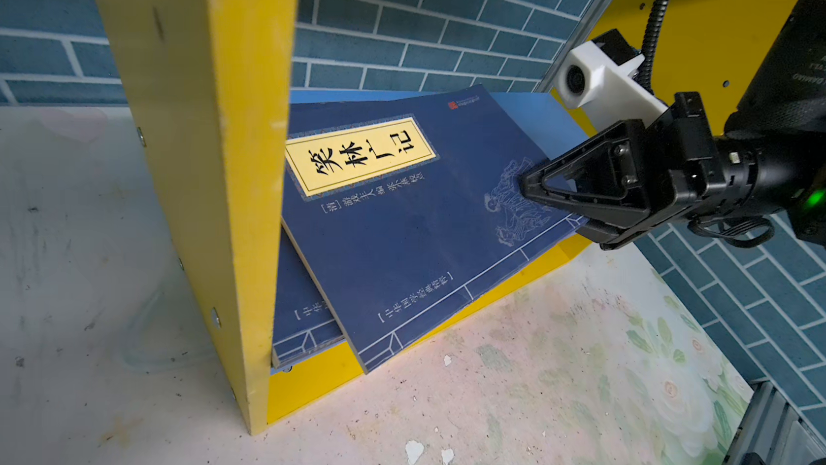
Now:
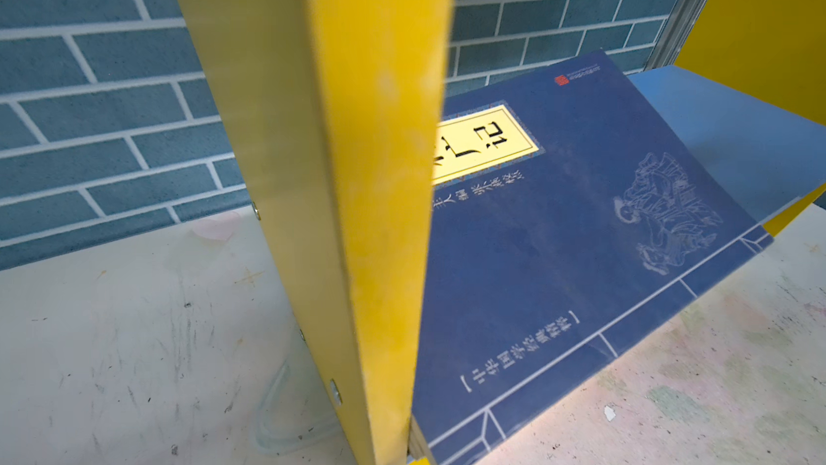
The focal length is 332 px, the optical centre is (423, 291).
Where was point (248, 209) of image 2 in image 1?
[123, 115]
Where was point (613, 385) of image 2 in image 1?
[455, 341]
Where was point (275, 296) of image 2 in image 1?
[150, 219]
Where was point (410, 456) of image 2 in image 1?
[274, 368]
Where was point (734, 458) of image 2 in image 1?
[520, 396]
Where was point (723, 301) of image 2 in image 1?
[544, 289]
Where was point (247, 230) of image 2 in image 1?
[118, 137]
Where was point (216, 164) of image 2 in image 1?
[76, 46]
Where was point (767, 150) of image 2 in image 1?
hidden
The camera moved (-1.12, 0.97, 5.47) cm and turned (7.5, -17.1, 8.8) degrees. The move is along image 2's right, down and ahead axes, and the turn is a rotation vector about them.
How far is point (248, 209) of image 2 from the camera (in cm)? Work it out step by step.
Match in image 1: (123, 115)
Lens distortion: small, but non-square pixels can throw off triangulation
Depth ≈ 41.7 cm
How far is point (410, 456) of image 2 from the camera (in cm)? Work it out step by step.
Match in image 1: (274, 368)
Lens distortion: small, but non-square pixels can throw off triangulation
Depth ≈ 12.0 cm
